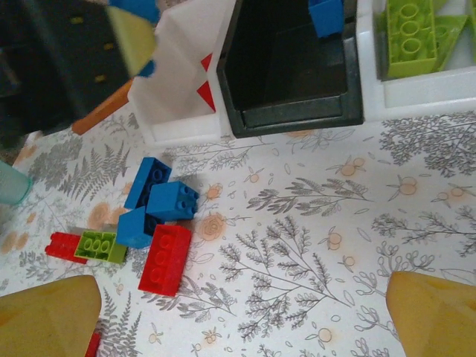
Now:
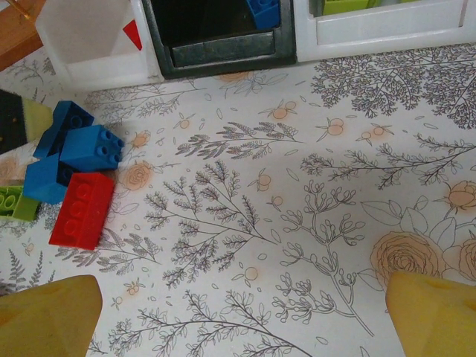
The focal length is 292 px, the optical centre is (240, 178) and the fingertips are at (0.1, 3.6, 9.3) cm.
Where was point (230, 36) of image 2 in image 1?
[297, 100]
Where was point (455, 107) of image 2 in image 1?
out of view
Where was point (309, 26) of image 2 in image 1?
[377, 90]
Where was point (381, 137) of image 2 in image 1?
[460, 199]
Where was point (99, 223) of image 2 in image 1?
[179, 271]
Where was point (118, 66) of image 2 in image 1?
[194, 127]
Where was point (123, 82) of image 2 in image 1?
[198, 141]
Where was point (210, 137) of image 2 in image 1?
[279, 192]
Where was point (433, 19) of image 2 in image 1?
out of view
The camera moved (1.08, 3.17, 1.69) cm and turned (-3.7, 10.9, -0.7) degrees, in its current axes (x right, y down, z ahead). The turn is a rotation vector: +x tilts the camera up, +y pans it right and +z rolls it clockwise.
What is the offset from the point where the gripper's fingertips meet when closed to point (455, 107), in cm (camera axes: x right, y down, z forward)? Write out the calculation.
Same point in image 1: out of view, so can't triangulate
Depth by eye ≈ 19.9 cm
Right of the camera ≈ 14.9 cm
Down from the camera ≈ -4.9 cm
Offset = (right, down, depth) − fingertips = (14.9, -4.9, 19.9) − (0.1, 3.6, 9.3) = (14.8, -8.5, 10.6) cm
If I closed now, would that point be between the fingertips? no
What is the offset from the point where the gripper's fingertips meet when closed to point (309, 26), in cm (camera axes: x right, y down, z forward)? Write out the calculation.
Same point in image 1: (377, 90)
Lens distortion: small
Without the rotation = (377, 90) rotated by (3.7, -10.9, 0.7) degrees = (317, 77)
Shift in y = 77 − 26 = 51 px
Pixels from centre = 77 − 178 = -101 px
Depth = (focal length × move down − pixels from centre × move ahead) / shift = (292 × 3.17 − (-101) × 1.69) / 51 = (925.64 − (-170.69)) / 51 = 1096.33 / 51 = 21.5 cm
Right of the camera ≈ 5.2 cm
Down from the camera ≈ -11.3 cm
Offset = (right, down, depth) − fingertips = (5.2, -11.3, 21.5) − (0.1, 3.6, 9.3) = (5.1, -14.9, 12.2) cm
If I closed now, would that point be between the fingertips? no
